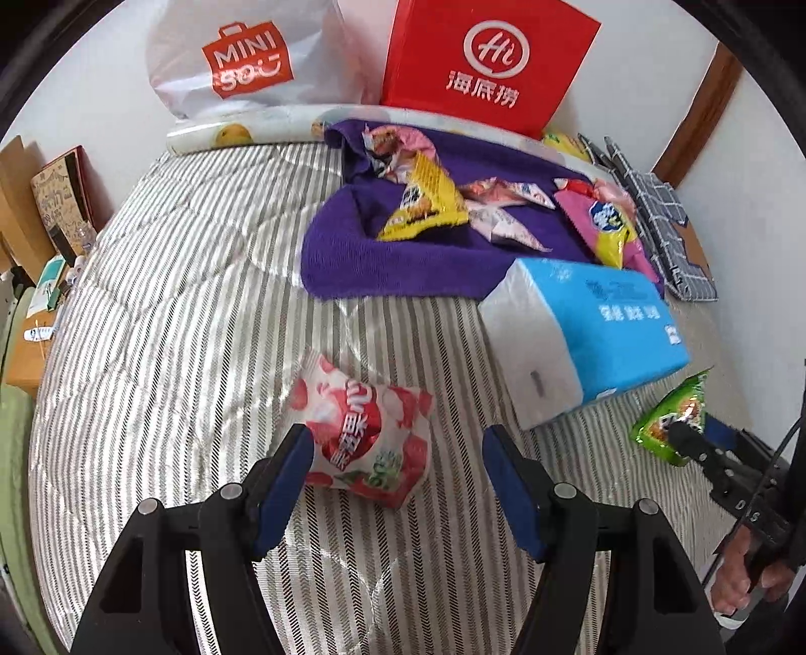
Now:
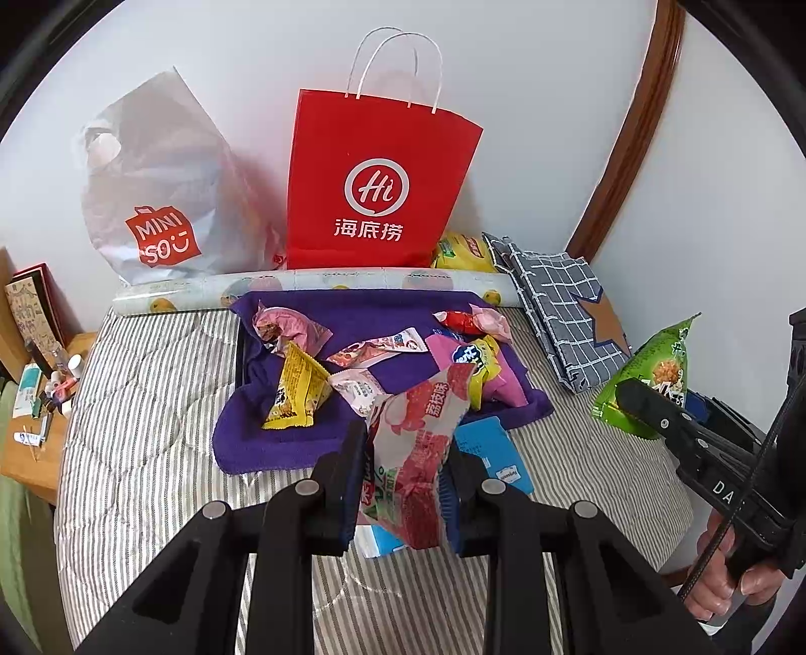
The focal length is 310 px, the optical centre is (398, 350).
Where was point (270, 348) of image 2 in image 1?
[379, 169]
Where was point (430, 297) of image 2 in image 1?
[544, 167]
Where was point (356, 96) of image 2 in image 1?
out of view
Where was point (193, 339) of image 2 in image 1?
[270, 166]
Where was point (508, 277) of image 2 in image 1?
[610, 176]
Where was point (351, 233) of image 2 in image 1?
[465, 89]
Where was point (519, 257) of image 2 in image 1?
[622, 156]
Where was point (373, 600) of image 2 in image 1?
hidden
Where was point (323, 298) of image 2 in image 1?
[438, 139]
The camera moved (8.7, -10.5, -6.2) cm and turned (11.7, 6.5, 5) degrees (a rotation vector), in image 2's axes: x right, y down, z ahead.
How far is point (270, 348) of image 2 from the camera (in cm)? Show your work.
Same point in image 1: (379, 169)
Lens distortion: too large to triangulate
Depth by eye: about 33.1 cm
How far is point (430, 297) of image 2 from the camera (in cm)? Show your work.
Same point in image 1: (544, 167)
Lens distortion: too large to triangulate
Depth by eye: about 43.9 cm
